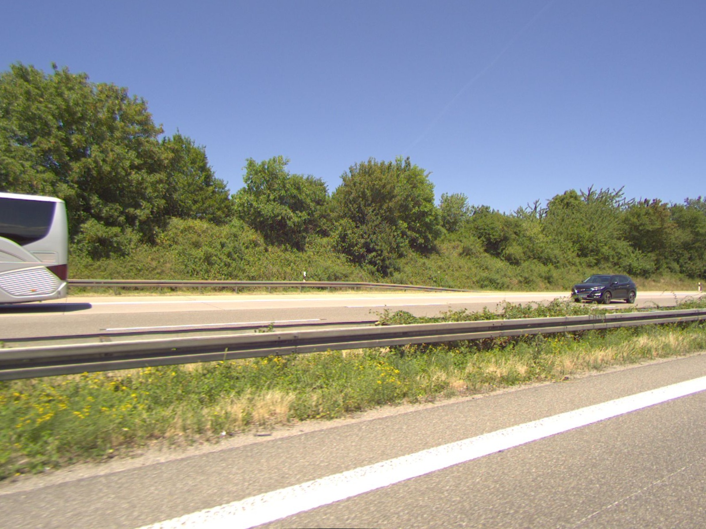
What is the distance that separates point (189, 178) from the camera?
30533 millimetres

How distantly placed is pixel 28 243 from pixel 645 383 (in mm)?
15557

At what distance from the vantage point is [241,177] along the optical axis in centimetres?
3208

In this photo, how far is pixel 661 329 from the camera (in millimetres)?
9994

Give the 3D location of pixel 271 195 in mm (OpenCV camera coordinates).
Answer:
(-5903, -4773, 31051)

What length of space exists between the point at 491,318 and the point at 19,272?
13.5 metres

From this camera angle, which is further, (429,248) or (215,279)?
(429,248)

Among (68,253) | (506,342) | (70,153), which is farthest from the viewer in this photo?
(70,153)

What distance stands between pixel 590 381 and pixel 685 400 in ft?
3.33

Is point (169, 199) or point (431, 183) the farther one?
point (431, 183)

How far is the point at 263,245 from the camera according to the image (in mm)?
30495

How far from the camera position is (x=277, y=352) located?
539 centimetres

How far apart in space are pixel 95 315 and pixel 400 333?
10041mm

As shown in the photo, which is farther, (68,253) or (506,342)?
(68,253)

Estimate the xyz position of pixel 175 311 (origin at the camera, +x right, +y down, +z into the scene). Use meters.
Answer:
(-5.78, 1.47, 13.93)

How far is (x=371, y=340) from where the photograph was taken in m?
6.16

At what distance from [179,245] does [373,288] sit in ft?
41.3

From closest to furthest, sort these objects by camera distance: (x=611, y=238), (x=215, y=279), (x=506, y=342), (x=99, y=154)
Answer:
(x=506, y=342), (x=215, y=279), (x=99, y=154), (x=611, y=238)

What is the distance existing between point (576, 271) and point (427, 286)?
25801 mm

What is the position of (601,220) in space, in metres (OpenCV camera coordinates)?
(31.55, -5.44, 56.76)

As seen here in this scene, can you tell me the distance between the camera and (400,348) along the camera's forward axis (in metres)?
6.87

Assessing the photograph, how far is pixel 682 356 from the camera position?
8.01 meters

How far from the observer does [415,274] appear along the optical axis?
1405 inches
